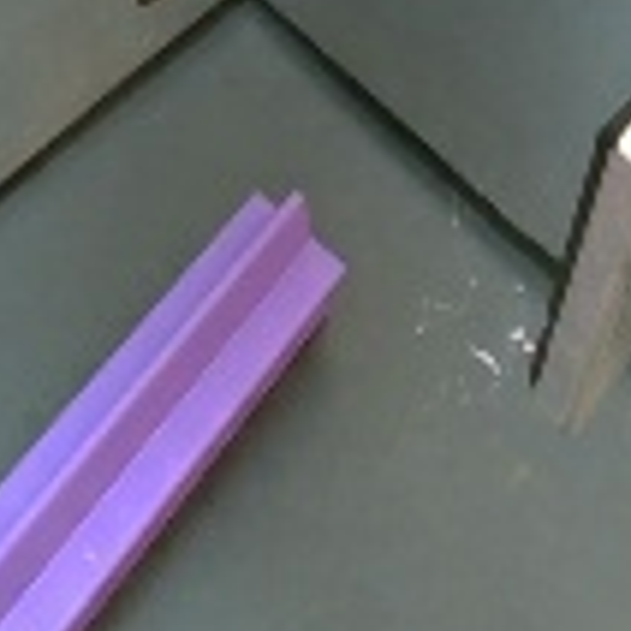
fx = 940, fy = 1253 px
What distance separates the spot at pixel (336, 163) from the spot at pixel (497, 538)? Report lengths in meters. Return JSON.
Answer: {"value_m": 0.139}
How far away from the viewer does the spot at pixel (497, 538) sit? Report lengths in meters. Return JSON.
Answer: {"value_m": 0.312}
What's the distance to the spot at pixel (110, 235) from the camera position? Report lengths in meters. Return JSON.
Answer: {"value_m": 0.368}
